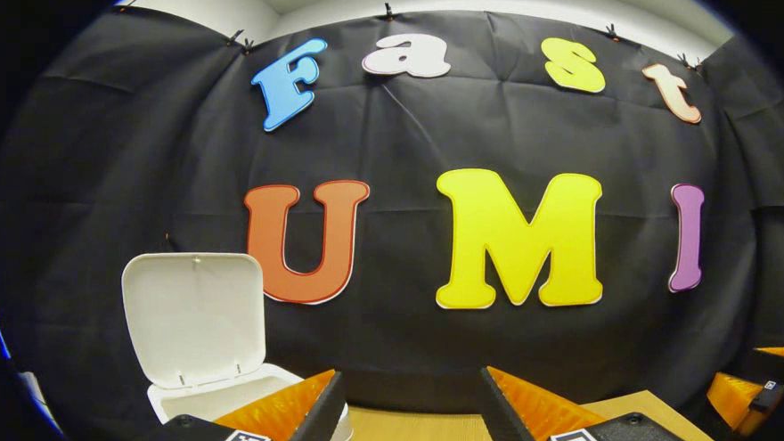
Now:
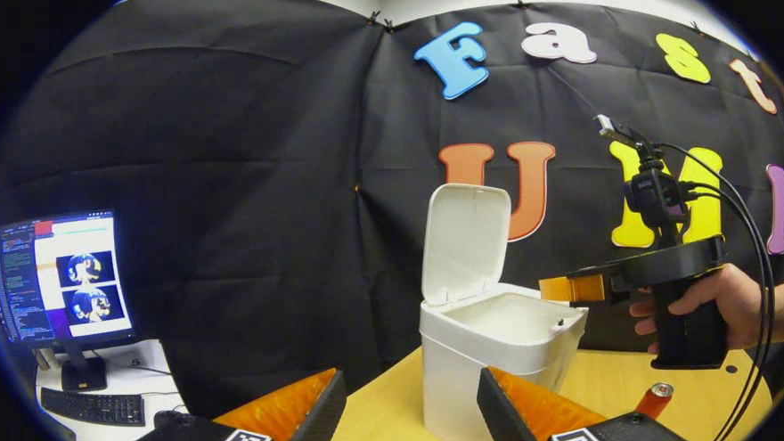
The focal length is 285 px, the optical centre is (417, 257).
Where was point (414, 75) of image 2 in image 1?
[245, 102]
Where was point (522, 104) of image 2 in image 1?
[342, 134]
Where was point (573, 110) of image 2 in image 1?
[400, 137]
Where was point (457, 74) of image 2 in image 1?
[283, 100]
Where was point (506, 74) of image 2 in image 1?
[335, 97]
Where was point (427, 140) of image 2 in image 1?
[237, 180]
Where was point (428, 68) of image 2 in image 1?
[260, 94]
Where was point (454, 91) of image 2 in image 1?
[275, 121]
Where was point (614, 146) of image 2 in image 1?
[442, 180]
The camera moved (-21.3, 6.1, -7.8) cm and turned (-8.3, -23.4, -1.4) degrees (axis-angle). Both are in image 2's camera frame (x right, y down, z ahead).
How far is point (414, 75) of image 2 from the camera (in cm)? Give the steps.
In image 1: (245, 102)
Lens distortion: too large to triangulate
Depth by eye ≈ 74.5 cm
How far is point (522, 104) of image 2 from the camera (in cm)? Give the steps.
In image 1: (342, 134)
Lens distortion: too large to triangulate
Depth by eye ≈ 62.7 cm
